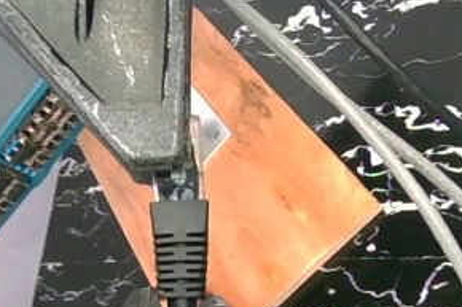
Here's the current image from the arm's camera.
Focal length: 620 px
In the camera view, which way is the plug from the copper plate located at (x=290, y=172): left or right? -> Left
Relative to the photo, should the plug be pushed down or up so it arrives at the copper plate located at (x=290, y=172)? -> Up
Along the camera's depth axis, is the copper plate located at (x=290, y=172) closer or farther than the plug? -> Farther
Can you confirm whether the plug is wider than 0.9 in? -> No
